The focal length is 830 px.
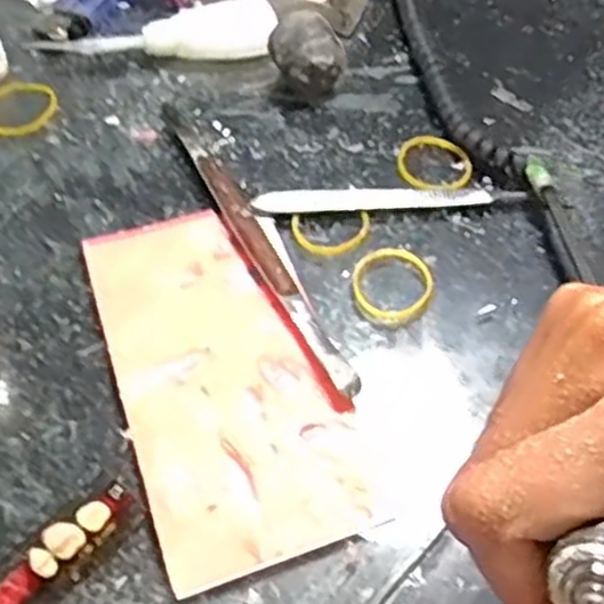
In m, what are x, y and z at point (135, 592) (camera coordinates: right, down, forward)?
(-0.051, 0.089, 0.266)

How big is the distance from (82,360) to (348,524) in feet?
0.375

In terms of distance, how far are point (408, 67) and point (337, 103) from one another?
43mm

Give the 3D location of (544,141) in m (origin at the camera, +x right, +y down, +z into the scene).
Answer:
(0.113, -0.076, 0.382)

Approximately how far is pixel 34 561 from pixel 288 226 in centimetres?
15.8

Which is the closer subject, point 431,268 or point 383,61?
point 431,268

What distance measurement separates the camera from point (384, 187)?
0.357 m

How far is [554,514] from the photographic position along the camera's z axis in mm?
145

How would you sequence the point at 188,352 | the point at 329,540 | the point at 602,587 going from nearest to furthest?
1. the point at 602,587
2. the point at 329,540
3. the point at 188,352

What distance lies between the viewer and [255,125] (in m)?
0.386

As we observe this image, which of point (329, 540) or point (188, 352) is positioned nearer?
point (329, 540)

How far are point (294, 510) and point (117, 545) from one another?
5.7 cm

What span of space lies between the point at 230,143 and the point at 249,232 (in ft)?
0.199

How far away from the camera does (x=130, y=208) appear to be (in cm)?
35.4

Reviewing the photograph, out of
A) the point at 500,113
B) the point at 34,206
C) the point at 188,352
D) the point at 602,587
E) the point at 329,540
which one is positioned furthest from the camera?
the point at 500,113

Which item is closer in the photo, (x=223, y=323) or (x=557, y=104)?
(x=223, y=323)

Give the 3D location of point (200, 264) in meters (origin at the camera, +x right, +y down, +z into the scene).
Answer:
(-0.040, -0.015, 0.332)

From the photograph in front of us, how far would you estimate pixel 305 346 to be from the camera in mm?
307

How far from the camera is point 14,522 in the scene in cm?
27.7

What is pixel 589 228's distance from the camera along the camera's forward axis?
1.154 feet

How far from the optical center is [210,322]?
0.317 m

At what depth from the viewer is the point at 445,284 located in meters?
0.333

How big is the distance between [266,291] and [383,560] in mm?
109
